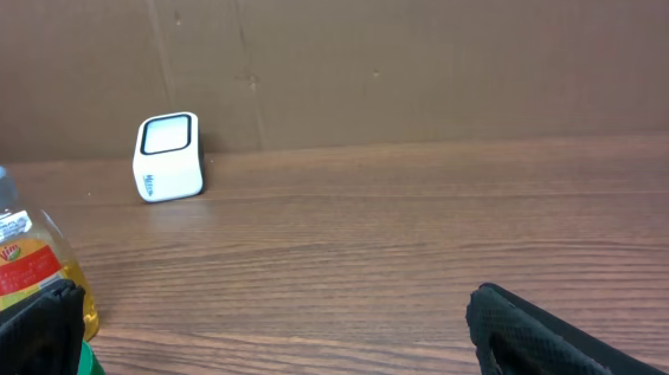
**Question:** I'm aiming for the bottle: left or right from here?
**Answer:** left

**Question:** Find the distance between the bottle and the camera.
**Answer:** approx. 27.4 centimeters

